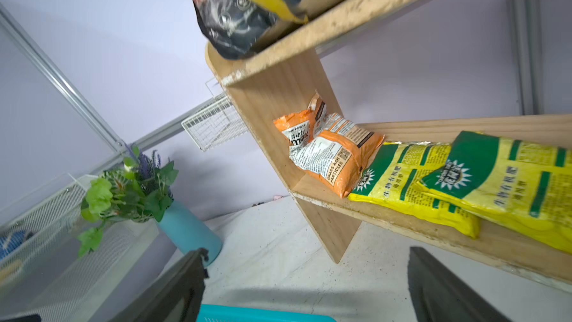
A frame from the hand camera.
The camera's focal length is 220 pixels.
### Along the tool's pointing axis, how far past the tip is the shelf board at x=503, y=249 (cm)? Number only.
6.0

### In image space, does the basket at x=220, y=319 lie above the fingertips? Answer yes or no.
No

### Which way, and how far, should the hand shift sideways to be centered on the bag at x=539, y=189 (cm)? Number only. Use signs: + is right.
+18.8

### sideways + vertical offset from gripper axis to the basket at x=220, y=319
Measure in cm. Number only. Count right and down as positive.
(-15.5, +37.3)

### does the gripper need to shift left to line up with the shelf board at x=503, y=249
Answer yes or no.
No

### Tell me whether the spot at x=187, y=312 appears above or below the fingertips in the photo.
Below

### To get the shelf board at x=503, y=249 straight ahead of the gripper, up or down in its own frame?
down

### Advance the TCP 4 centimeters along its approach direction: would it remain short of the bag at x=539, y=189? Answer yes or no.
Yes

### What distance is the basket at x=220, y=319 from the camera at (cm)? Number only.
40.0

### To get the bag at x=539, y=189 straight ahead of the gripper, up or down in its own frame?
down

